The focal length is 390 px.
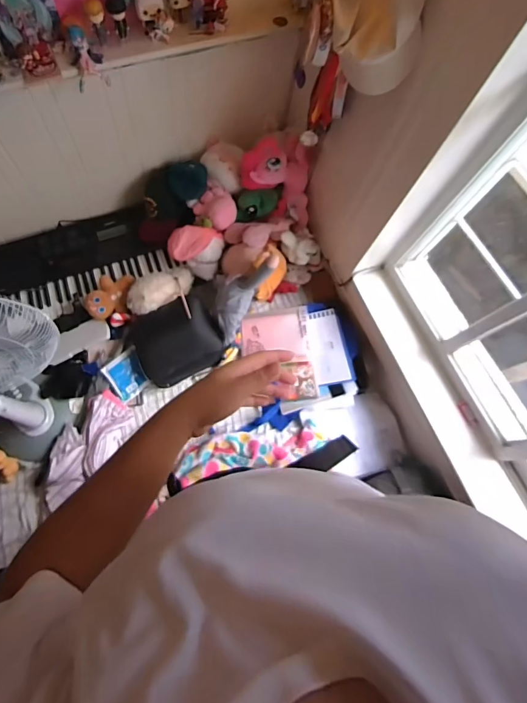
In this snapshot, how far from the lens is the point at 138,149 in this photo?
3.630ft

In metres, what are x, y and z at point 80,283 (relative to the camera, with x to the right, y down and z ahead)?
(-0.652, -0.252, 1.279)

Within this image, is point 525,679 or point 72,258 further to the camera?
point 72,258

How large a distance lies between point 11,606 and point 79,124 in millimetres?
1100

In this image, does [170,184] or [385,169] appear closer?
[385,169]

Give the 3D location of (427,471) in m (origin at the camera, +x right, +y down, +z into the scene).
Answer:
(0.451, 0.313, 1.252)

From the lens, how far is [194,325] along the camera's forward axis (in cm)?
124.9

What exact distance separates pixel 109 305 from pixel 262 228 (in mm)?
567

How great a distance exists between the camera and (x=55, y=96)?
33.12 inches

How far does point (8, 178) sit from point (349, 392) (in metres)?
1.237

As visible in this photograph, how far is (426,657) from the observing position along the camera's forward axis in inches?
8.74

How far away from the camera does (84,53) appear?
28.59 inches

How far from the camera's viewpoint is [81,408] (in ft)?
3.897

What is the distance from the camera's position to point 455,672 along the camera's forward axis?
0.219 metres

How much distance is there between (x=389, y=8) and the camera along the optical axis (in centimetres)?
60.2

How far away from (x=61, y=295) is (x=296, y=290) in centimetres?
82.6

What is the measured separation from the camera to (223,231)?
47.54 inches

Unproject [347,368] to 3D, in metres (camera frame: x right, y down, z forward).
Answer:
(0.249, 0.028, 1.273)

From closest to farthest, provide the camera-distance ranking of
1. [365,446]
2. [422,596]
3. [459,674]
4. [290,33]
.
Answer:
[459,674] → [422,596] → [290,33] → [365,446]

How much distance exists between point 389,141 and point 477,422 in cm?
76.6

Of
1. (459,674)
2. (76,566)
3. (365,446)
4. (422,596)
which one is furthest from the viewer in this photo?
(365,446)

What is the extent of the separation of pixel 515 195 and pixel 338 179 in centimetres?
55.4
